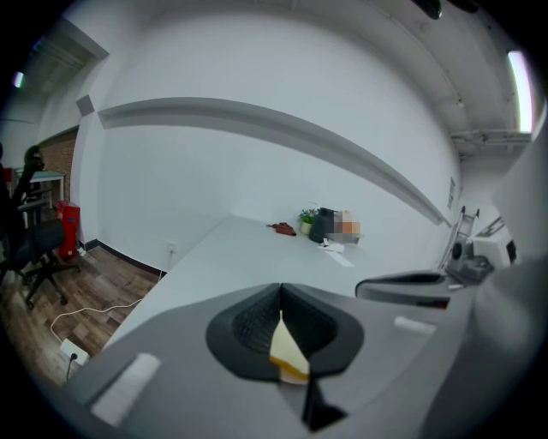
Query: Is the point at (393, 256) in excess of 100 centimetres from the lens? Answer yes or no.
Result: yes
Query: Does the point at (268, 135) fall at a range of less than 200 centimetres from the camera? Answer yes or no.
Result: yes
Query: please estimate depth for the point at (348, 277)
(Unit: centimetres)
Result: 42.0 centimetres
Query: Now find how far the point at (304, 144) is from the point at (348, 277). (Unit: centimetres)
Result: 86.3 centimetres
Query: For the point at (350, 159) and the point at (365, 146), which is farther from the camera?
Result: the point at (350, 159)
